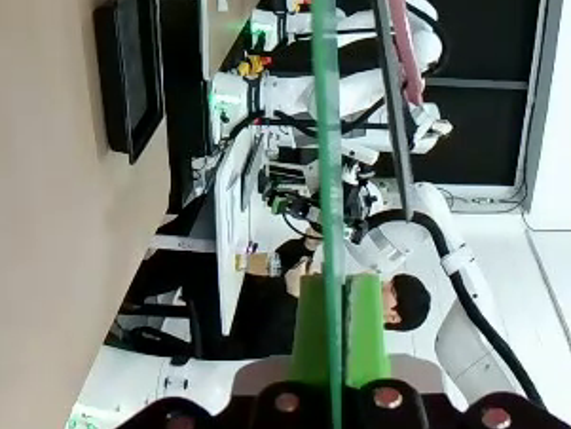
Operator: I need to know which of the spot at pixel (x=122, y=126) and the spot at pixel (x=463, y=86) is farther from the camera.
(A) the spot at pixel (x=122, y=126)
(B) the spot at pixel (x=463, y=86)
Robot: (B) the spot at pixel (x=463, y=86)
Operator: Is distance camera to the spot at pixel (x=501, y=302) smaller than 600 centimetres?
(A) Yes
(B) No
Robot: (A) Yes
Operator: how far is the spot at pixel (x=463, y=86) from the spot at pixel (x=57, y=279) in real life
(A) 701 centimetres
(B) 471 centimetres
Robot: (B) 471 centimetres
